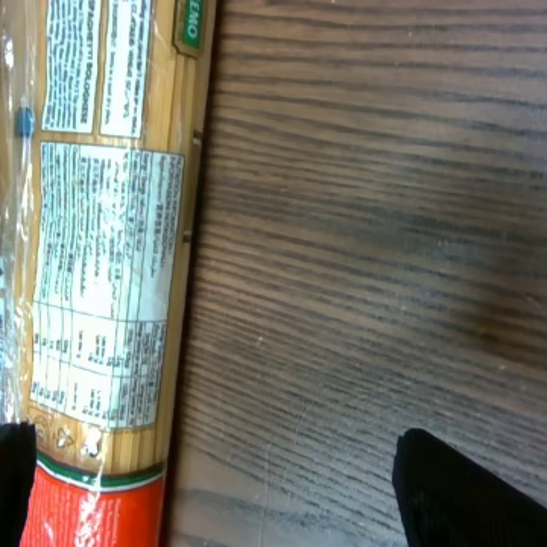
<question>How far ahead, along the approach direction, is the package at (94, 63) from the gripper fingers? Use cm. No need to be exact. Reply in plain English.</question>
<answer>Still 7 centimetres.</answer>
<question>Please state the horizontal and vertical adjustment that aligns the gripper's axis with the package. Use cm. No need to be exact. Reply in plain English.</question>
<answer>Just 3 centimetres left and 7 centimetres up.</answer>
